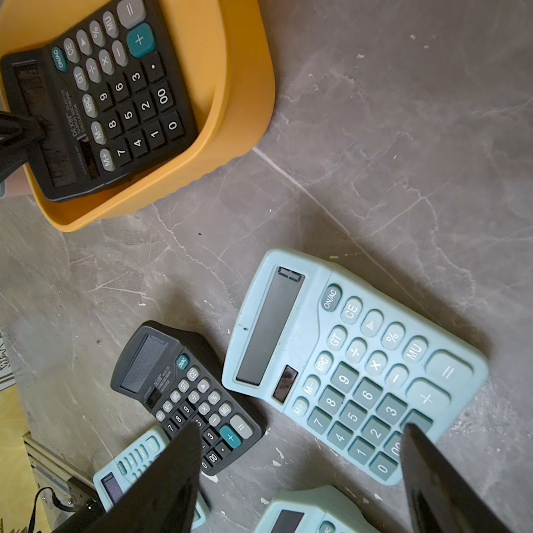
Q1. Measured side to side, is the pale blue calculator located at 350,363 larger than 0.3 meters?
A1. no

